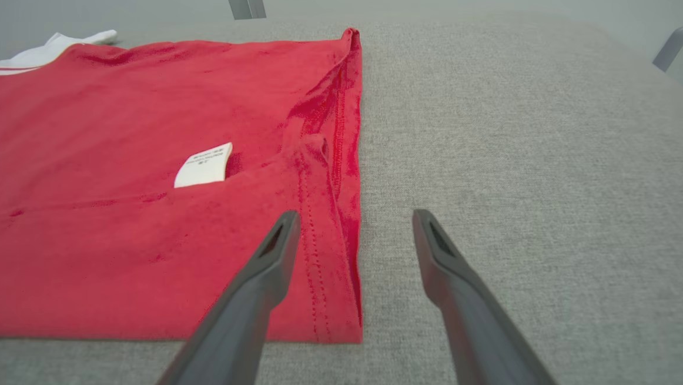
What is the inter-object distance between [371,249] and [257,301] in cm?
7.9

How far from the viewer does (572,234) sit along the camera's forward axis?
0.459ft

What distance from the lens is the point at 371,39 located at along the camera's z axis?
0.285m

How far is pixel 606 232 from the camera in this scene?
0.457 ft

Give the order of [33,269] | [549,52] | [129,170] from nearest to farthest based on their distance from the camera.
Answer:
[33,269] < [129,170] < [549,52]

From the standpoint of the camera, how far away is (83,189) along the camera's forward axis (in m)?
0.167

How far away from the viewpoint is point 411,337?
0.390ft

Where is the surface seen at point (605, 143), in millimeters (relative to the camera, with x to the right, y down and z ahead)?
(169, -31, 179)

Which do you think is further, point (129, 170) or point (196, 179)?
point (129, 170)

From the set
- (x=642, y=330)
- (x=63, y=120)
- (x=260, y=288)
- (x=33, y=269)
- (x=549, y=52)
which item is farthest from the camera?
(x=549, y=52)

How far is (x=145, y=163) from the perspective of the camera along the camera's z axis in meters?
0.178

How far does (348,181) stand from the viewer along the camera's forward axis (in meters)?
0.160

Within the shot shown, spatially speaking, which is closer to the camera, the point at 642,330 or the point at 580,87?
the point at 642,330

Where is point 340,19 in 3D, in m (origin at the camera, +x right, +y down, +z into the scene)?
(-0.001, -0.197, 0.330)

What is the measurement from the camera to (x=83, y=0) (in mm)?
626

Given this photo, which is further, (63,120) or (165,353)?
(63,120)

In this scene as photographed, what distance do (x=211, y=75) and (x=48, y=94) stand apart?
13.8 centimetres

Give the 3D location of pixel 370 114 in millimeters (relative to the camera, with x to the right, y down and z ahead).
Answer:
(20, -54, 202)

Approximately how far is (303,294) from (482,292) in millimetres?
73

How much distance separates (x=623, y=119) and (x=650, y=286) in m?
0.133

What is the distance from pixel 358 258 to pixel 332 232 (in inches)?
0.86

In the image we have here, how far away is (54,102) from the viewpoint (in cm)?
22.5

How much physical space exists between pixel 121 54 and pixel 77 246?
0.205 m
